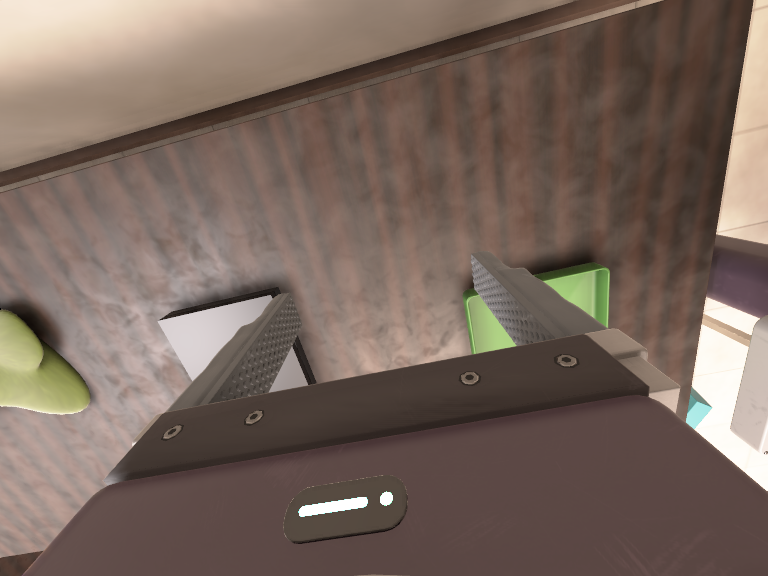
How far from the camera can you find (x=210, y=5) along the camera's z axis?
50.4 centimetres

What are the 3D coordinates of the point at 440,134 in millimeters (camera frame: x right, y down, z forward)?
(72, -195, 383)

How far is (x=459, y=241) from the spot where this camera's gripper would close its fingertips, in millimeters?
279

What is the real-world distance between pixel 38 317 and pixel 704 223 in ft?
3.322

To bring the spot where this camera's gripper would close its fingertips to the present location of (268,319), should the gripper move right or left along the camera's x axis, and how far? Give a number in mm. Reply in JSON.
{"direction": "left", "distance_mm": 58}

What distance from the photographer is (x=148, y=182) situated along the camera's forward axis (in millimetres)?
406

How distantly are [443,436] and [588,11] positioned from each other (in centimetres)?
136.8

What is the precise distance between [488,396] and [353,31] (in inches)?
36.40

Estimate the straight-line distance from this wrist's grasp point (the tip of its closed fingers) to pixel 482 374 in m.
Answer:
0.123

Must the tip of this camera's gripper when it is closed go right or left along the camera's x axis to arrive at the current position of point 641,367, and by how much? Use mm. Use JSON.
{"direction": "right", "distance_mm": 63}

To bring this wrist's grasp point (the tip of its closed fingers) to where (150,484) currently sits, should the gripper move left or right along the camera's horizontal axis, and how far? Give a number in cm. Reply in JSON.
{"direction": "left", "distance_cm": 4.4}

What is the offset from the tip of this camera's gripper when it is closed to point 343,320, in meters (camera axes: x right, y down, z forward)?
(-0.064, 0.050, 0.295)

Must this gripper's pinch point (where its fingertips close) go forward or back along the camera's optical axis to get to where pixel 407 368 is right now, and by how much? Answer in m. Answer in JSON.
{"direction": "back", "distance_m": 0.111}

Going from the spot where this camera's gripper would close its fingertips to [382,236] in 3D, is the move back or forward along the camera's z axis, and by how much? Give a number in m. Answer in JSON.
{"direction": "forward", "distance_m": 0.245}

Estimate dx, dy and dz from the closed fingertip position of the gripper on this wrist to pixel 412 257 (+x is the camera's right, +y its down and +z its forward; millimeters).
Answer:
(43, -47, 257)

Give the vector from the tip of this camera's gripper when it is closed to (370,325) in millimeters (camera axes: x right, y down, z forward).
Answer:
(-21, 58, 299)

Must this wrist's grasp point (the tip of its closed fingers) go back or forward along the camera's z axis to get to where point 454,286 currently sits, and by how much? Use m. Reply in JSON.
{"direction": "forward", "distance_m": 0.273}

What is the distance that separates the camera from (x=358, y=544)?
4.1 cm

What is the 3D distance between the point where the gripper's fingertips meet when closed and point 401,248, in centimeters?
26.0

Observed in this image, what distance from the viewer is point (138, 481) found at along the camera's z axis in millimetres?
60
